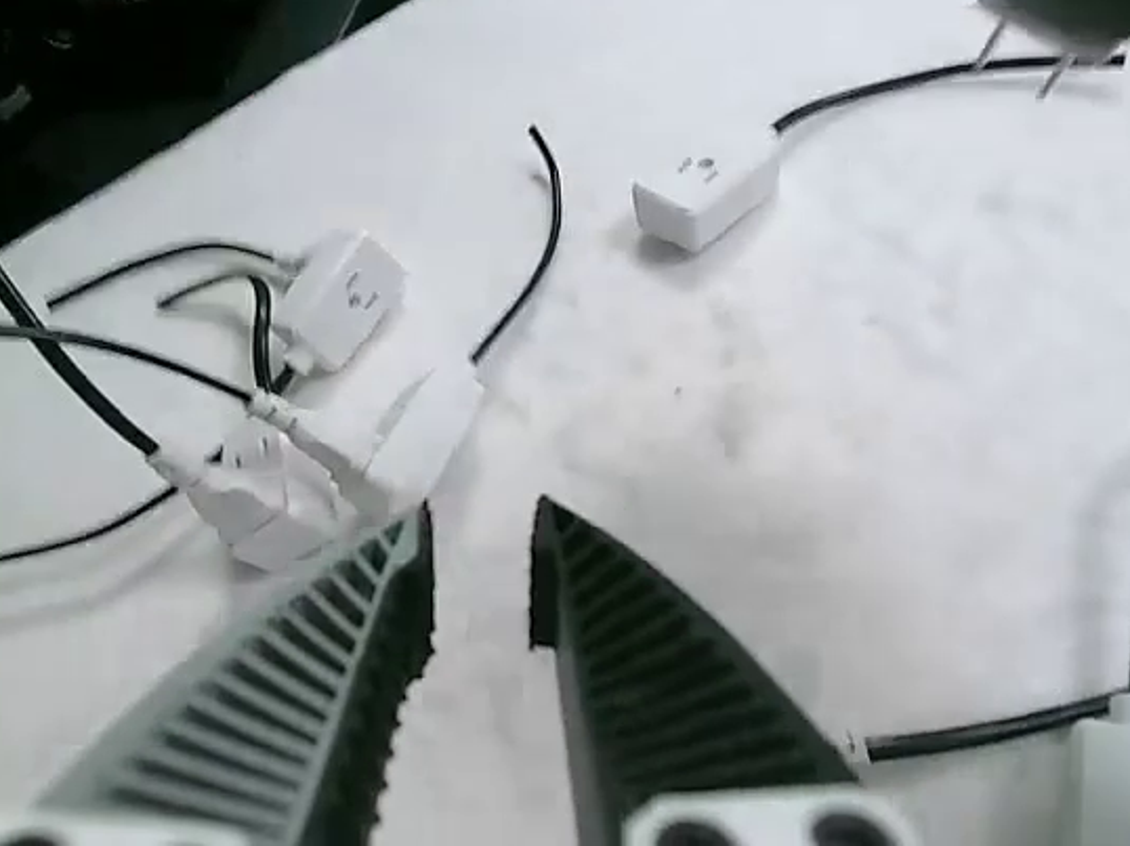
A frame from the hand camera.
what depth is the white plug at (692, 200) at
A rough figure will do. Say it as you would aloud.
Twelve inches
How wide does the hand have to open to take the white plug at (692, 200)? A rough figure will do. Say it as you would aloud.
One inch
Longest visible extent of the white plug at (692, 200)? A rough figure will do. Say it as you would aloud.
Two inches
